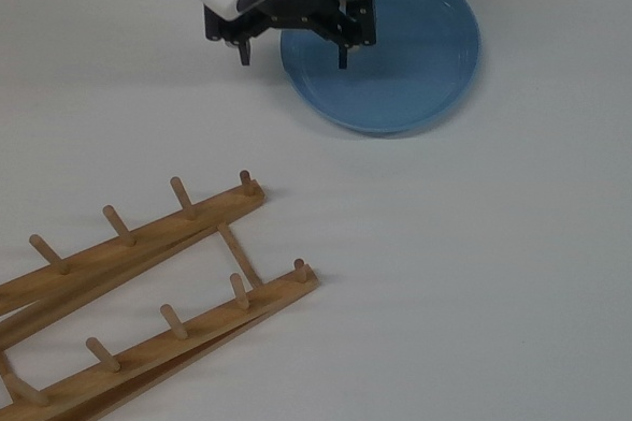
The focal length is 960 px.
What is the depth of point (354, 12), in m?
0.819
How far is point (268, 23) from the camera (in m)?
0.814
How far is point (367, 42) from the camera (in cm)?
85.2
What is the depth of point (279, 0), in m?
0.756
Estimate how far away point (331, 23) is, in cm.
84.2
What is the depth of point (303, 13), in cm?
77.5
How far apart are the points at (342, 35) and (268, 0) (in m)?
0.103
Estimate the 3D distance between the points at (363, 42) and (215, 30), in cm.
13.0
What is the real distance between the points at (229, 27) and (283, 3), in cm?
10.7
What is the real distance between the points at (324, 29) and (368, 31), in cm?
4.0
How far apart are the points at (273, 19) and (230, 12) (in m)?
0.112
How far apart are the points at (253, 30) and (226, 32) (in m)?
0.034
